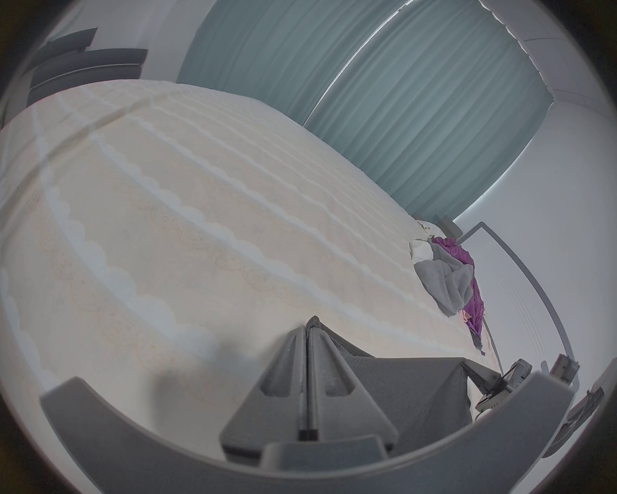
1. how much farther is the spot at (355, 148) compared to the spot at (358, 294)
105.9 centimeters
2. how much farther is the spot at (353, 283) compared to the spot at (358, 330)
4.1 centimeters
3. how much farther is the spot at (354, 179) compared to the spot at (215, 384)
54.5 centimeters
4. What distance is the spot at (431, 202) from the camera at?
134.9 centimeters
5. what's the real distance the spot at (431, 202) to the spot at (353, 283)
169.2 centimeters
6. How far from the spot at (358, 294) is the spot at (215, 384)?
15.4 centimeters
